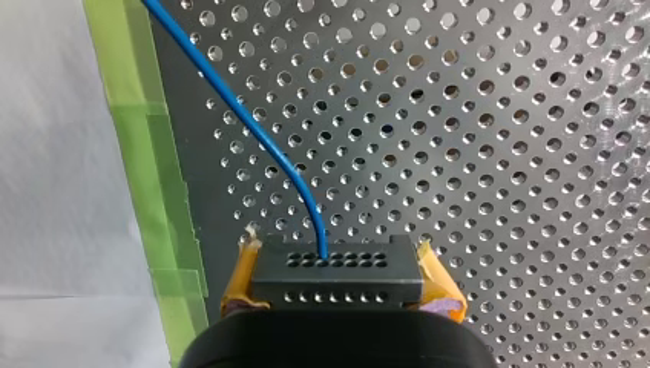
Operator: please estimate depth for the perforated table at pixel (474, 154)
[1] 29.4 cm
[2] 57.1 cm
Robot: 1
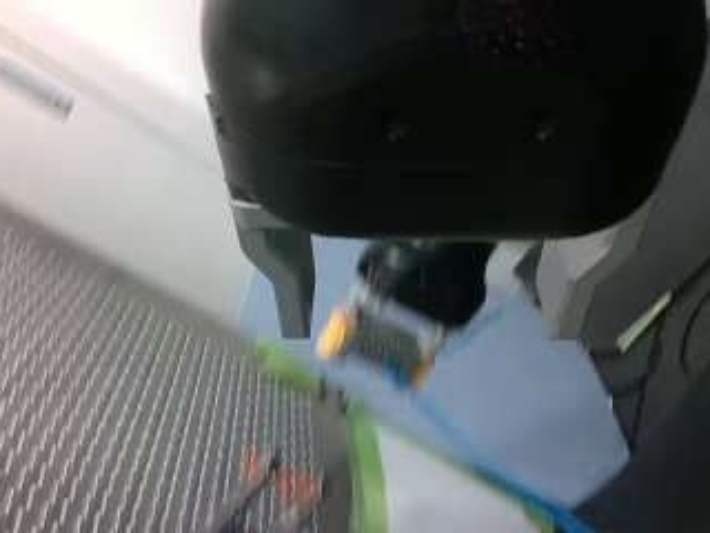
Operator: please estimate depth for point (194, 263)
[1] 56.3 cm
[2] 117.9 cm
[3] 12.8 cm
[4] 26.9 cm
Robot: 2
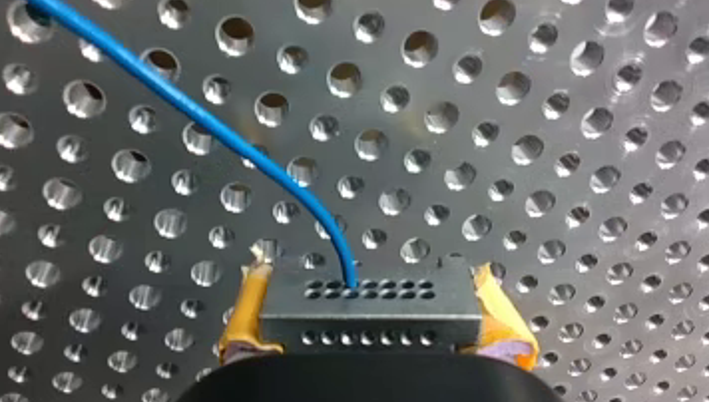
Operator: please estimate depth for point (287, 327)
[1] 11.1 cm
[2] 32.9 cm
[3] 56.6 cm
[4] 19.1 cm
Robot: 1
